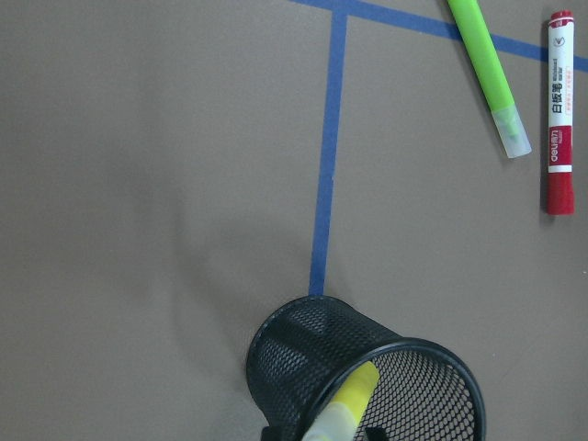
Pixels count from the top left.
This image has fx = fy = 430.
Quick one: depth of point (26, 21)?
20.5 cm
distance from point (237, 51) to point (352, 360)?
17.4 cm
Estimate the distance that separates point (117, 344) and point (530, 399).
29.9 cm
